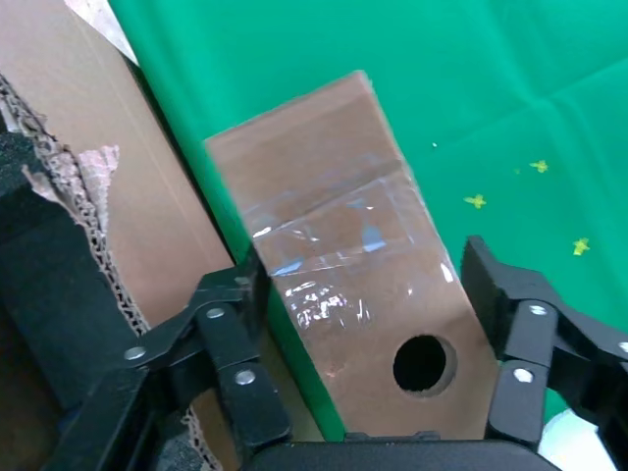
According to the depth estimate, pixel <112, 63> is 31 centimeters from the camera.
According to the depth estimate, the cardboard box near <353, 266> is 13 centimeters from the camera.
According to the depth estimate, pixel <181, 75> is 36 centimeters from the camera.
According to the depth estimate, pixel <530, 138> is 37 centimeters from the camera.
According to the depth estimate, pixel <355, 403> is 13 centimeters from the camera.
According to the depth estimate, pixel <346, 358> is 13 centimeters from the camera.
